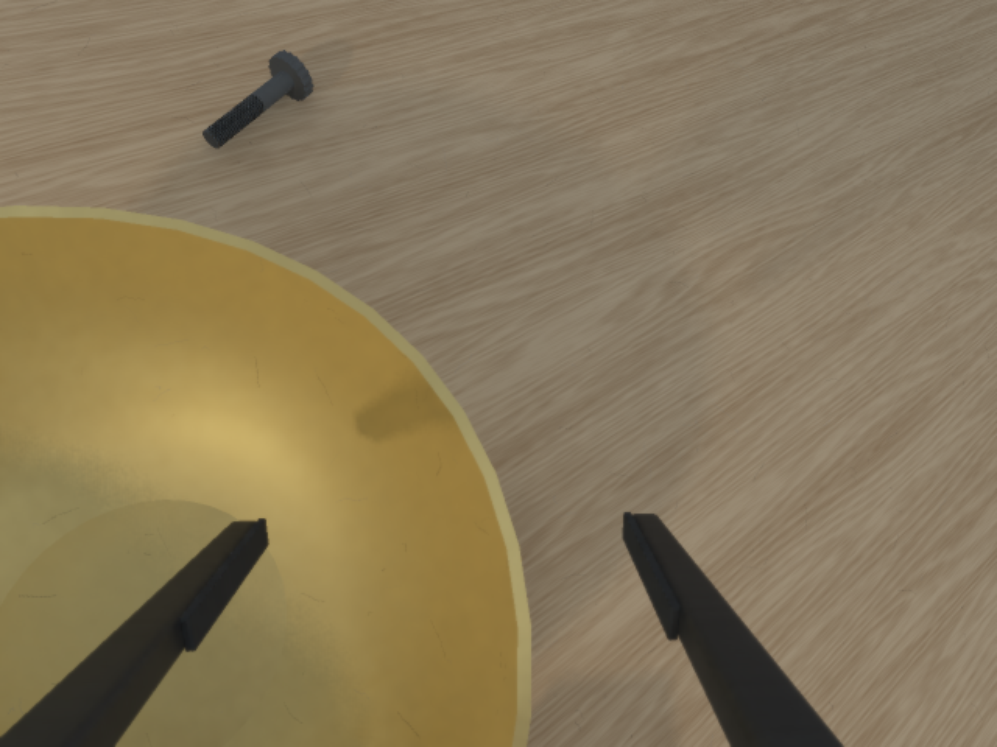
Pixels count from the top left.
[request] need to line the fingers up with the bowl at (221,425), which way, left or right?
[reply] Left.
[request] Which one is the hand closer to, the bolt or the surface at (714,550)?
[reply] The surface at (714,550).
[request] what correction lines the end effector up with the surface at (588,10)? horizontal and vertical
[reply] 7.0 cm to the right, 19.3 cm up.
